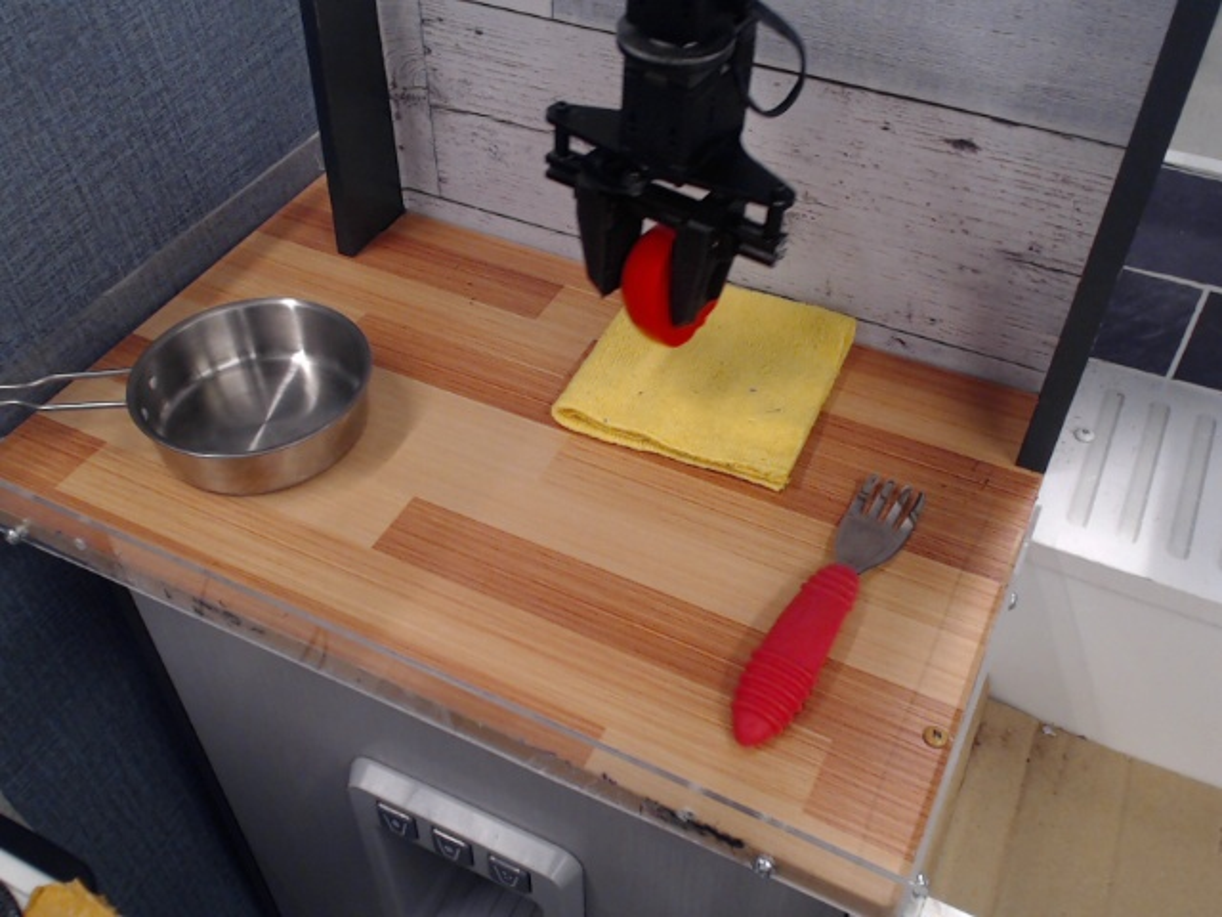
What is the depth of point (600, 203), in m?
0.435
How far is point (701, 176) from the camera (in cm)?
41.1
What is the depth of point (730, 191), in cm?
40.6
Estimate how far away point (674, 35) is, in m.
0.377
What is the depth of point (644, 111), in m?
0.402
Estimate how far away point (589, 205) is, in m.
0.439
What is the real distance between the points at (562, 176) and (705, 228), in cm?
6.9
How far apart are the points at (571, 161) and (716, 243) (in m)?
0.071
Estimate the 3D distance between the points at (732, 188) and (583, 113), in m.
0.070
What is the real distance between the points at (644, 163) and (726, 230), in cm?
3.8
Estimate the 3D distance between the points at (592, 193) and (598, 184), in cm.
0.4
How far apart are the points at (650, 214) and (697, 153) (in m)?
0.035
